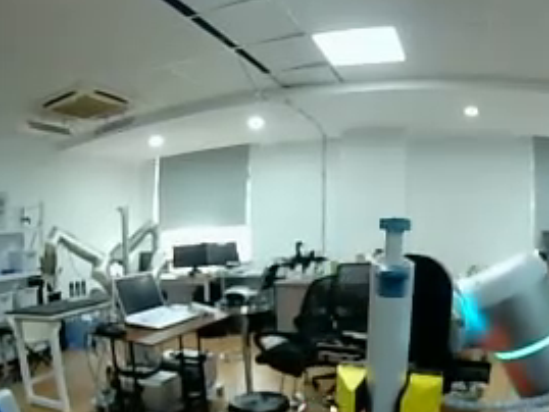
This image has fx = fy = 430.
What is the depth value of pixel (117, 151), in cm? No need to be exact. 585 centimeters
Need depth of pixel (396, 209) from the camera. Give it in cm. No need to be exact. 509 centimeters
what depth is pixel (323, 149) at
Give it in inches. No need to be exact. 221 inches
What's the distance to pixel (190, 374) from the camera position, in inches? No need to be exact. 108 inches
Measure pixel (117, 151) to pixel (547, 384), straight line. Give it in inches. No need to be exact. 241 inches
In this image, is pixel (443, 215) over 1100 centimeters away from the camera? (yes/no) No
